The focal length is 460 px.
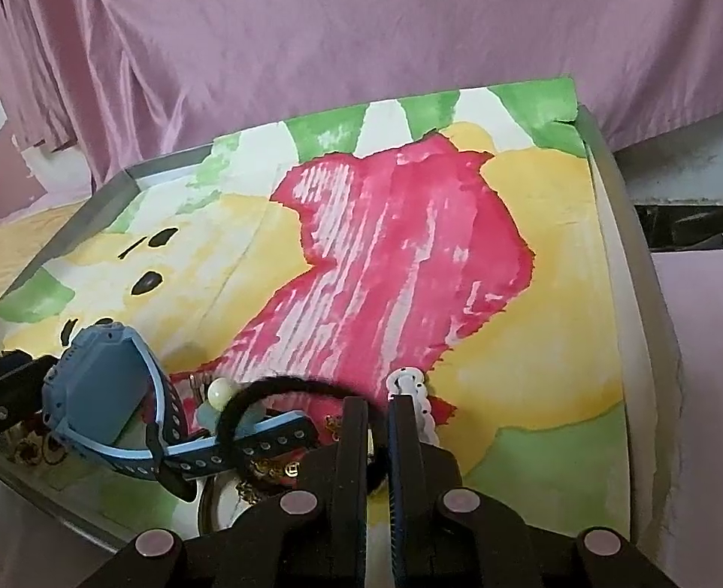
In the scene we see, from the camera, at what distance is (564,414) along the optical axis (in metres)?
0.130

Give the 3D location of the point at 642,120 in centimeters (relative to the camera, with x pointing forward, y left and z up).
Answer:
(74.0, -55.2, 34.1)

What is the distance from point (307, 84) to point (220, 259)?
2.204 feet

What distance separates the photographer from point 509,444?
130 millimetres

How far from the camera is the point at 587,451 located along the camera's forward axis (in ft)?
0.384

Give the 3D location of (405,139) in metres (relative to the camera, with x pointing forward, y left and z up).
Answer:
(0.255, -0.025, 0.089)

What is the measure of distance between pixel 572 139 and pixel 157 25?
0.859 metres

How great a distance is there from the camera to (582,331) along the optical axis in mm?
150

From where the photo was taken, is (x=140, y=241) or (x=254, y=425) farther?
(x=140, y=241)

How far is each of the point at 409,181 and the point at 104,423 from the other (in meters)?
0.188

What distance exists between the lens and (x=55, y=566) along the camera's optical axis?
132 mm

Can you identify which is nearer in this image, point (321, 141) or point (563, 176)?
point (563, 176)

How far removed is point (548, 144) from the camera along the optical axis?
21.7 cm

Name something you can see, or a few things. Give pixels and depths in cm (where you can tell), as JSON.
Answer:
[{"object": "gold chain", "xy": [282, 470]}, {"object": "black hair tie", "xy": [290, 386]}, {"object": "blue watch", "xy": [102, 380], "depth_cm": 16.2}, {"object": "tray", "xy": [631, 315], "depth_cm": 13.4}, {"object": "white dotted clip", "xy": [410, 387]}]

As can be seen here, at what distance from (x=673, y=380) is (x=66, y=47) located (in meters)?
1.147

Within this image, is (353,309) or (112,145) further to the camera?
(112,145)

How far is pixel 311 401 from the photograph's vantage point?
15.7 centimetres

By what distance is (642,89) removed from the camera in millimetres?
680
